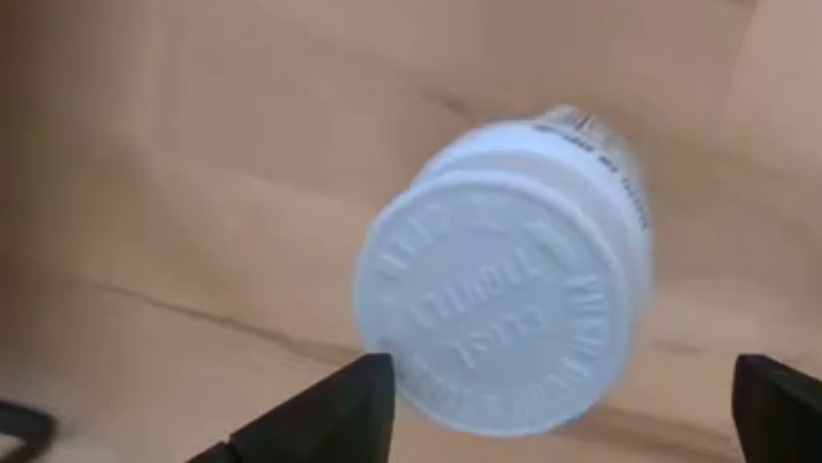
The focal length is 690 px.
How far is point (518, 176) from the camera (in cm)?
10.4
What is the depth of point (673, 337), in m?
0.204
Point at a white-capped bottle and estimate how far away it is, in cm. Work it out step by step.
Position in the image: (506, 278)
Edge pixels: (417, 174), (620, 378)
Size in the image = √((620 - 417)² + (378 - 174)²) = 288 px
Real size ≈ 4.4 cm
Depth = focal length × real size / size in the image = 690 × 4.4 / 288 = 10.5 cm
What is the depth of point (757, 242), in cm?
19.4
